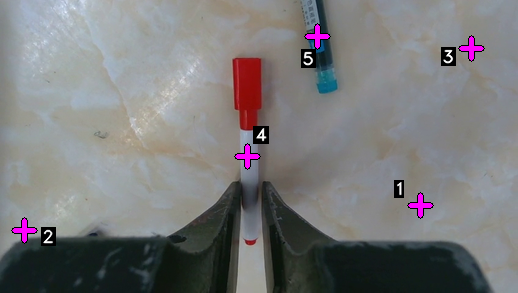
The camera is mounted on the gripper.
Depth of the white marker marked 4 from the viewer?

136 millimeters.

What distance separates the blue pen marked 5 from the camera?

118 millimeters.

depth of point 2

157 millimeters.

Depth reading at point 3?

130 millimeters.

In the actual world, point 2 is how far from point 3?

267 millimeters.

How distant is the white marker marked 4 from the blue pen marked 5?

65 millimeters.

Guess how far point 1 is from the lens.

161 millimeters.

